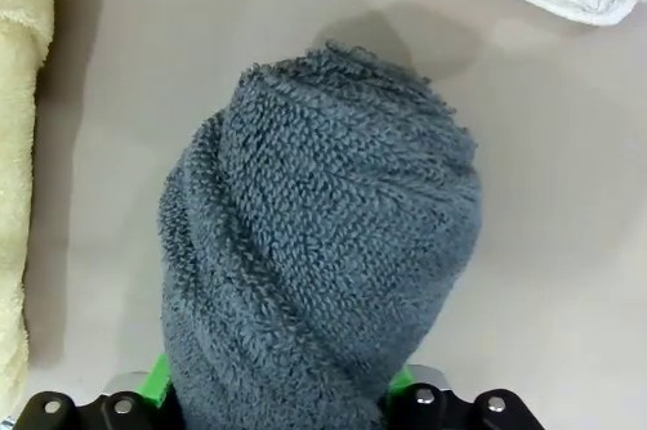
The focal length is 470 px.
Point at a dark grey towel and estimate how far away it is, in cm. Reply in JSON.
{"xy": [316, 274], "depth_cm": 9.1}
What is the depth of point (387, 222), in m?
0.087
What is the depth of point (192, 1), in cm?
14.3
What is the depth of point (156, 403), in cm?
10.3
